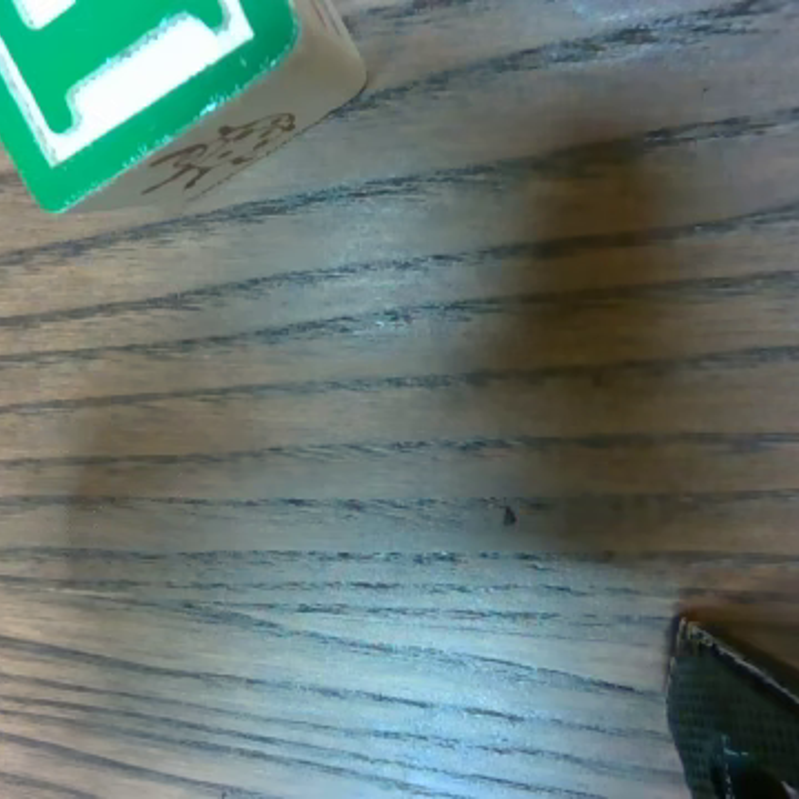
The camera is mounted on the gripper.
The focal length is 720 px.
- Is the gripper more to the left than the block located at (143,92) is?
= No.
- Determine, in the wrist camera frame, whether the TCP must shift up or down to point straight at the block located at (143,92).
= up
